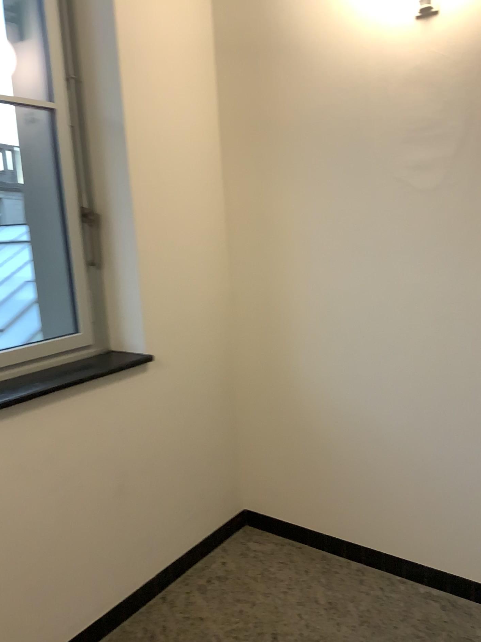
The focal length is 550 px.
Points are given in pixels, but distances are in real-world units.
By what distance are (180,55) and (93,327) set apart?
4.18 ft

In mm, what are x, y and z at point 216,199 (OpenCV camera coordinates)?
(-119, -606, 2717)

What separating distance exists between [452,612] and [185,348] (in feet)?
5.19

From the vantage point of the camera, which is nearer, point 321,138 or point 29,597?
point 29,597

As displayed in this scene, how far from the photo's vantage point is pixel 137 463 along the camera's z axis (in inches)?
92.9

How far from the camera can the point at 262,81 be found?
8.15 feet

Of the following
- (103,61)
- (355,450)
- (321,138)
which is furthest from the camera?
(355,450)

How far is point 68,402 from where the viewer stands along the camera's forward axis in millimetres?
2042

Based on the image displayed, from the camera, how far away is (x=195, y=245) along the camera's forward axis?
8.56 feet

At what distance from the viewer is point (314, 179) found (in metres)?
2.41

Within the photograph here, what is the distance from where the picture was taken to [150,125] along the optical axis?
2304 mm

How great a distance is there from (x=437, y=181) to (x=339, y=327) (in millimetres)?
746

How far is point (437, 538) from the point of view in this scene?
2.37 metres

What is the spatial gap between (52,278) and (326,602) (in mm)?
1862

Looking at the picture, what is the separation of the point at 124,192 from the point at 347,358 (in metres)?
1.21

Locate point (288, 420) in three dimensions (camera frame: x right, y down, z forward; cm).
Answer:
(24, 49, 273)

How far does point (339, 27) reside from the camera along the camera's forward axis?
2221 millimetres

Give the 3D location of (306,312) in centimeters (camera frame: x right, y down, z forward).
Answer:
(31, -4, 256)

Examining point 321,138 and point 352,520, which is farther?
point 352,520

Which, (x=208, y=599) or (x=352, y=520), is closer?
(x=208, y=599)

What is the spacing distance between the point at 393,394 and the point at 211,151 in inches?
56.6

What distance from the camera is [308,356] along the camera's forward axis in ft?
8.51

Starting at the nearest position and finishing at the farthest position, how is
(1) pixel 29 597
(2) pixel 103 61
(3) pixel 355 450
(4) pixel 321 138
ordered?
(1) pixel 29 597 → (2) pixel 103 61 → (4) pixel 321 138 → (3) pixel 355 450
